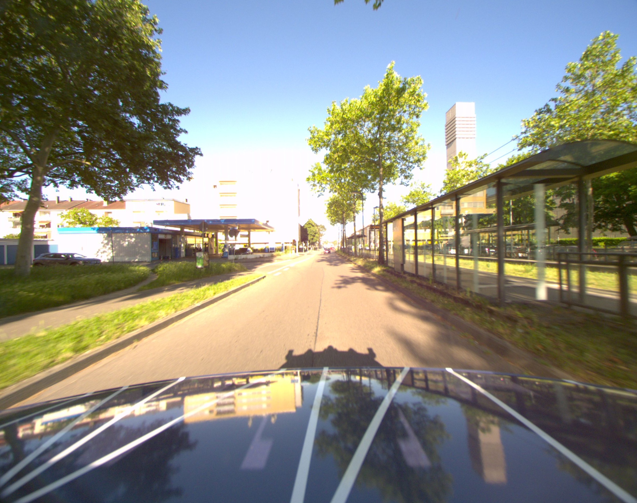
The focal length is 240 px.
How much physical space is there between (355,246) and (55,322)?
23694 mm

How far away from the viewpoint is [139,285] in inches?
430

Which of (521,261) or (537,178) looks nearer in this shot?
(537,178)

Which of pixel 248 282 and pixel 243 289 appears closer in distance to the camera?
pixel 243 289

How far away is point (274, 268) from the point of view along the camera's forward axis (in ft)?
61.1

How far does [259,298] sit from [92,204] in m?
85.8

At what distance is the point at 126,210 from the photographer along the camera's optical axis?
6474 centimetres

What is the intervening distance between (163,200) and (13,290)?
66.7 m

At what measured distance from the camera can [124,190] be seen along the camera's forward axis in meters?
19.0

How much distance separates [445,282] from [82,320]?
8.69 meters

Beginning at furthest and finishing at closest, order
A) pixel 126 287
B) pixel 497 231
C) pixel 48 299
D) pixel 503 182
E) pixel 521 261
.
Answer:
pixel 521 261, pixel 126 287, pixel 48 299, pixel 497 231, pixel 503 182

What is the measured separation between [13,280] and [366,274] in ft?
49.6

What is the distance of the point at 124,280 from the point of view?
9.76m

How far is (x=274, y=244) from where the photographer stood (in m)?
58.9

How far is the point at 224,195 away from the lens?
62923 millimetres

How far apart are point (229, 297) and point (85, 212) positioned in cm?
6430

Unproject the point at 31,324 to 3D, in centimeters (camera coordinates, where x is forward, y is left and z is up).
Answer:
(534, 608, -156)

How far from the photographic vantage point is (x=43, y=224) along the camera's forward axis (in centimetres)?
6539

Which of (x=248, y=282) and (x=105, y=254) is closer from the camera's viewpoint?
(x=248, y=282)

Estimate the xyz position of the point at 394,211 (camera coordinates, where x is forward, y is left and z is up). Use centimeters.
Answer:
(4915, -1607, 843)

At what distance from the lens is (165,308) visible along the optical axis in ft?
20.1

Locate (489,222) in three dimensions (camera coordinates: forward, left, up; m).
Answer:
(37.11, -27.29, 4.66)

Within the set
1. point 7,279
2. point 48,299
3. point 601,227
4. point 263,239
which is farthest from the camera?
point 263,239
